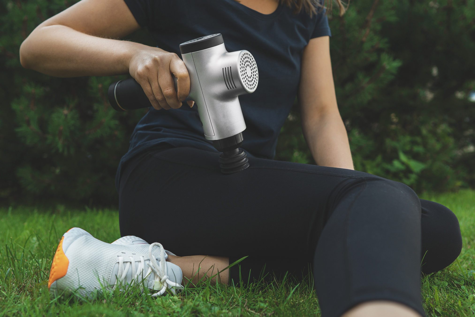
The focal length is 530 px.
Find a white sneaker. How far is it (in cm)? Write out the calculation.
Position in the image: (109, 266)
Opposite edges: (52, 262), (181, 272)
Apparent size = √((181 − 52)² + (272 − 262)²) = 129 px
Actual size ≈ 19.3 cm
Distance from the camera = focal length × actual size / apparent size = 530 × 19.3 / 129 = 79.3 cm
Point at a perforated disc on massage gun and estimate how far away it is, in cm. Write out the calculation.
Position in the image: (248, 71)
Opposite edges: (245, 51), (252, 91)
Apparent size = √((252 − 245)² + (91 − 51)²) = 41 px
Actual size ≈ 5.9 cm
Distance from the camera = focal length × actual size / apparent size = 530 × 5.9 / 41 = 76.3 cm
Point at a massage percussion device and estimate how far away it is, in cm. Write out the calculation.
Position in the image: (208, 94)
Opposite edges: (119, 81), (243, 118)
Apparent size = √((243 − 119)² + (118 − 81)²) = 129 px
Actual size ≈ 18.8 cm
Distance from the camera = focal length × actual size / apparent size = 530 × 18.8 / 129 = 77.2 cm
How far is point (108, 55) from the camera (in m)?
0.836
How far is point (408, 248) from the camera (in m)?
0.625
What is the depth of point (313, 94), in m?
1.129
